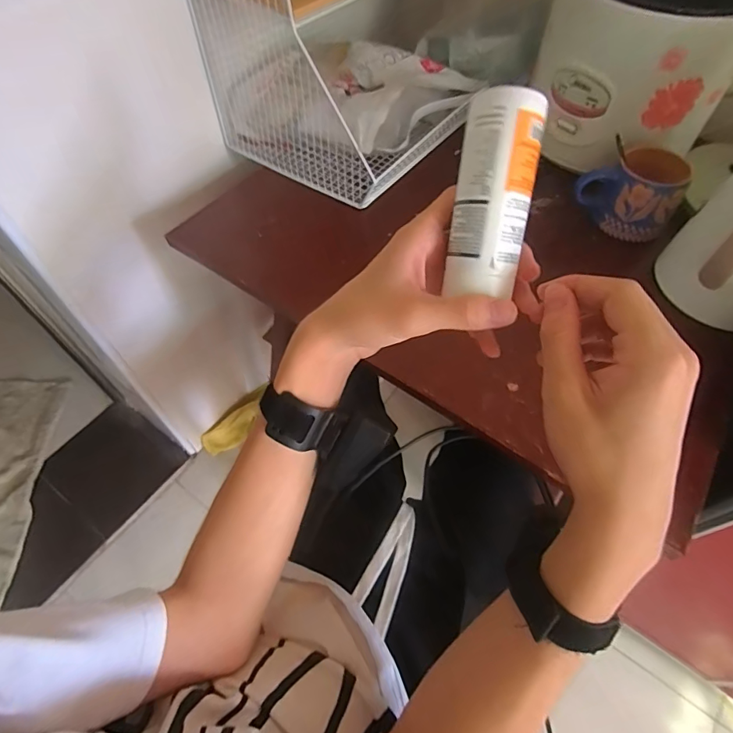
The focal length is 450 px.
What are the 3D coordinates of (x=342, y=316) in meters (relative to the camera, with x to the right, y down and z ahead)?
(-0.016, -0.033, 0.299)

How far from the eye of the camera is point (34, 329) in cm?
133.4

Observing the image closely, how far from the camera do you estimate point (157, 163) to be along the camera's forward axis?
641 mm

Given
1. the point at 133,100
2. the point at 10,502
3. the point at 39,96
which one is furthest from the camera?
the point at 10,502

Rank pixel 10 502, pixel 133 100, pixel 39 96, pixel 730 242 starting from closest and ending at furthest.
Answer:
pixel 730 242 < pixel 39 96 < pixel 133 100 < pixel 10 502

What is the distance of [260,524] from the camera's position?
1.108 ft

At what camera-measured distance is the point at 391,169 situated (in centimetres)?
57.1

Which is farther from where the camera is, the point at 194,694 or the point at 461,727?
the point at 194,694

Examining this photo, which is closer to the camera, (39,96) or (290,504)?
(290,504)

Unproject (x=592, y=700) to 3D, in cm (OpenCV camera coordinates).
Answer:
(41.6, 61.4, 82.4)

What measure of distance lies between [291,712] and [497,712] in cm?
16.0

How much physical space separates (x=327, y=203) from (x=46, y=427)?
3.164 ft

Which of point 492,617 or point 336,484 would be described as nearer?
point 492,617

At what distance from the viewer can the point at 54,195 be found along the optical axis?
0.580m

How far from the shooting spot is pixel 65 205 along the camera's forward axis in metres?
0.592

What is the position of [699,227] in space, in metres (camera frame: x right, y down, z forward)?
(0.375, -0.156, 0.505)

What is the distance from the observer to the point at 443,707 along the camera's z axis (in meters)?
0.296

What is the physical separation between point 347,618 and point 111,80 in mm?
653

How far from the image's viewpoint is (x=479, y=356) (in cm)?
48.3

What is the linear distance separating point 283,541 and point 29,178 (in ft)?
1.801

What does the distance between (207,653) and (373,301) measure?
289 millimetres

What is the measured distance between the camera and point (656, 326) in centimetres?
22.1

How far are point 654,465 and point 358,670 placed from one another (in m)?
0.285
